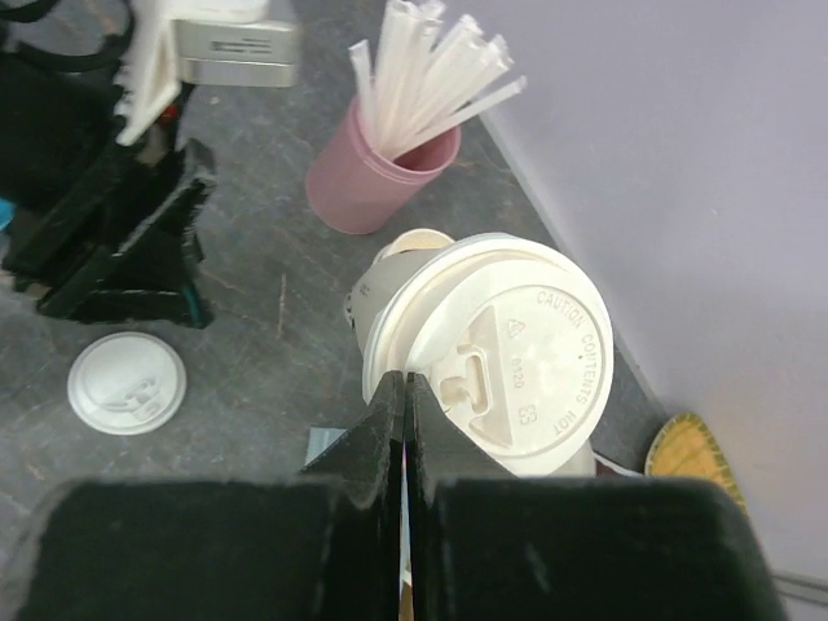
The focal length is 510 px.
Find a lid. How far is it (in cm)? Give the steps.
Position in the image: (127, 378)
Endpoints: (126, 333), (126, 434)
Size in the image = 434 − 333 = 101 px
Real size ≈ 8.6 cm
Depth = focal length × real size ÷ size in the image = 510 × 8.6 ÷ 101 = 43.4 cm
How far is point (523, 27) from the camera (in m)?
0.635
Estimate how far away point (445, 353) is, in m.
0.153
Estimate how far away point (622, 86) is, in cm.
58.5
